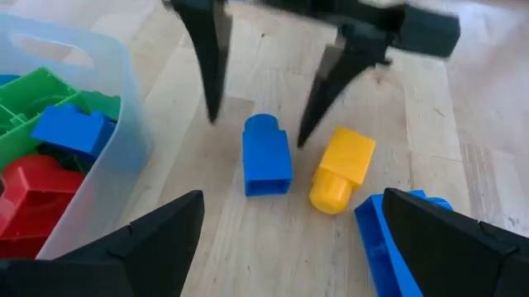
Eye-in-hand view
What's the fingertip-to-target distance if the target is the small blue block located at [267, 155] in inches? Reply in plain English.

3.2 in away.

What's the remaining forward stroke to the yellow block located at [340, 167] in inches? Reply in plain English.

Looks like 3.0 in.

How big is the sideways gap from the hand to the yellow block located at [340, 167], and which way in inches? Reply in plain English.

Close to 1.6 in right.

